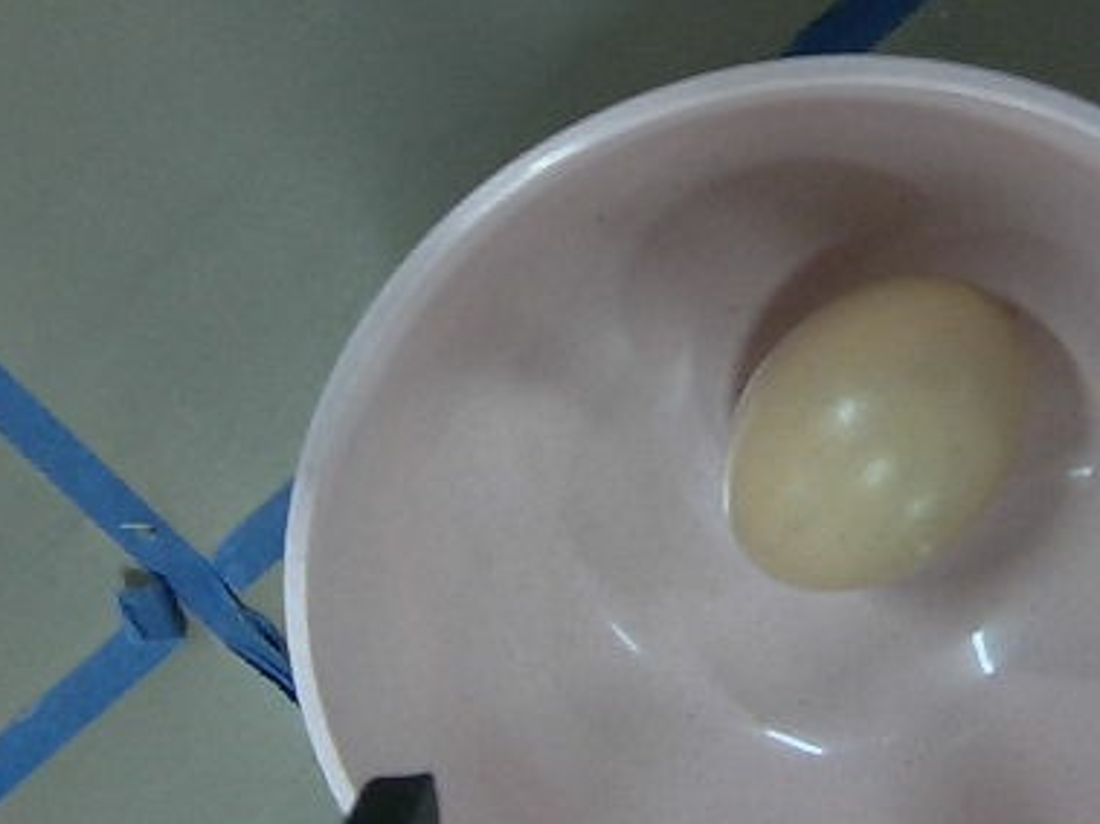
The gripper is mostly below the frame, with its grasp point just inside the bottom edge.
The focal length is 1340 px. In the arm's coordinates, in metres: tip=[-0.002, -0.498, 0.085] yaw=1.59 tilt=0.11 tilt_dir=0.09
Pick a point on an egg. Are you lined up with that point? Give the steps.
Egg: pixel (880, 422)
Where the gripper would land: (809, 594)
Offset right in the picture ≈ 0.011 m
Offset up in the picture ≈ 0.031 m
Picture right, in the arm's axes = (cos(yaw), sin(yaw)) = (cos(1.59), sin(1.59)) = (-0.019, 1.000)
Picture up, in the arm's axes = (-sin(yaw), cos(yaw)) = (-1.000, -0.019)
Move = offset right · picture right + offset up · picture up = 0.011 · (-0.019, 1.000) + 0.031 · (-1.000, -0.019) = (-0.031, 0.010) m
Target = tip + move = (-0.002, -0.498) + (-0.031, 0.010) = (-0.033, -0.488) m
Length of the move = √((-0.031)² + 0.010²) = 0.033 m
Lined up (within 0.02 m)? 0.033 ≥ 0.02, so no
